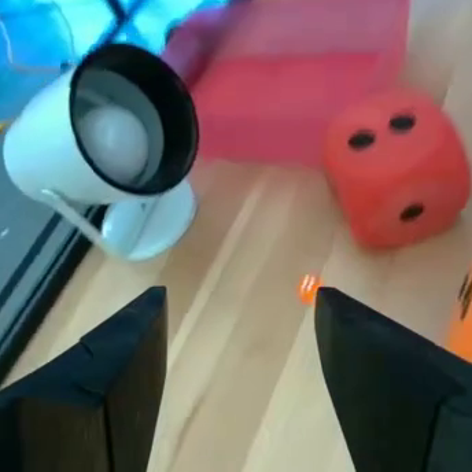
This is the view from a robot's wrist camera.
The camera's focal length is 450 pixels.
> Suppose the red die at [398, 165] gets flicked horizontally so it leaves the picture as soon as possible. Does it go left or right?
right
> Should an alarm that triggers when the red die at [398, 165] is right of the gripper in the camera view stay silent?
no
